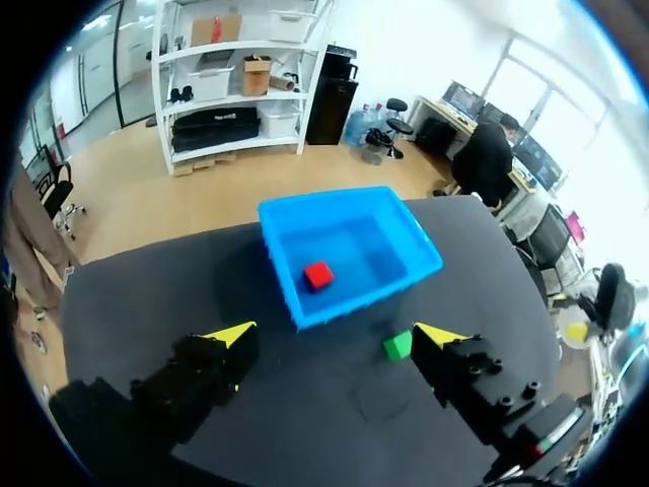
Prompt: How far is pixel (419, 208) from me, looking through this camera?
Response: 18.3 in

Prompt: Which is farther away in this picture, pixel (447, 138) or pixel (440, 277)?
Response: Pixel (447, 138)

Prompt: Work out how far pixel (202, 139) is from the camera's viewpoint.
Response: 46.9 in

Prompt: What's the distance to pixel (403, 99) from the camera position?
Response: 73.9 in

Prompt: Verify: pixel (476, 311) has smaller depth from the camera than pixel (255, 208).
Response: Yep

